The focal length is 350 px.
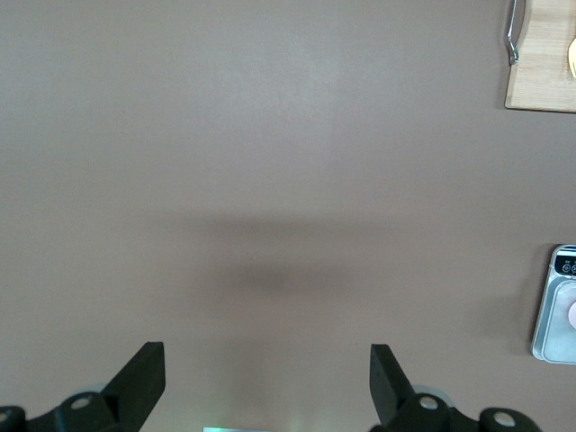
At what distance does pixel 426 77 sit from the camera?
0.511 meters

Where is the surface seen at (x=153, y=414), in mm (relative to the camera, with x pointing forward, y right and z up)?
(641, -255, -361)

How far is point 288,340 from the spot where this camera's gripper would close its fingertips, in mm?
464

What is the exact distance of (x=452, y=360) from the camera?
1.995ft

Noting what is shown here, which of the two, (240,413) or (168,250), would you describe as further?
(240,413)

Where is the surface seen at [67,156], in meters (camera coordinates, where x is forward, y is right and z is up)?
(0.541, -0.349, 0.100)

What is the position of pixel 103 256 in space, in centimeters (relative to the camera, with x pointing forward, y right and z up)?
(57.6, -31.2, -6.0)

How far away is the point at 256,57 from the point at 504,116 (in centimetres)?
38.1

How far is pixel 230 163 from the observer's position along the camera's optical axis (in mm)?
541

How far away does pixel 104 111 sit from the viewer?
1.727 feet

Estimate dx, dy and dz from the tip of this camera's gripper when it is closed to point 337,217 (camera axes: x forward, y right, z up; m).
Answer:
(0.392, 0.084, 0.066)

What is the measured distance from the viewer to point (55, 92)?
0.521 metres

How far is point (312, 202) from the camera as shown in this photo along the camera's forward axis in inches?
21.74

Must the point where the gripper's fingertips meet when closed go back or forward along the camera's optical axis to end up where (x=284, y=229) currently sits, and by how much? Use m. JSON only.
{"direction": "forward", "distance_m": 0.398}

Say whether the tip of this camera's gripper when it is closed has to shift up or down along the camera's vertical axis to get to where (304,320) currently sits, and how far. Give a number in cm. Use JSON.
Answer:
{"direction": "down", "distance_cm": 11.0}

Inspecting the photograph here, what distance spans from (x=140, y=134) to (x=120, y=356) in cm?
39.1

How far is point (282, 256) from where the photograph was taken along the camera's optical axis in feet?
1.875

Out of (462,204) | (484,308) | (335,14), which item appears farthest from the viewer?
(484,308)

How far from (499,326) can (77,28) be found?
2.678ft

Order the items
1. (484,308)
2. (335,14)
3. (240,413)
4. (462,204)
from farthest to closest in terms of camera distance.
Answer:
1. (240,413)
2. (484,308)
3. (462,204)
4. (335,14)

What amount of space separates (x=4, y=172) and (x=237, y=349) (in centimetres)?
47.4

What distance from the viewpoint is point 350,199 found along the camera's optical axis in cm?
55.0

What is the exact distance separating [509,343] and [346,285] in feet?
1.003

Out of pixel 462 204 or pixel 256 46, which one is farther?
pixel 462 204

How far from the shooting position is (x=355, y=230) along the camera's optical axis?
1.840 ft

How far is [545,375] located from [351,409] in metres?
0.348

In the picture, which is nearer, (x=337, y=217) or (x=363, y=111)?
(x=363, y=111)
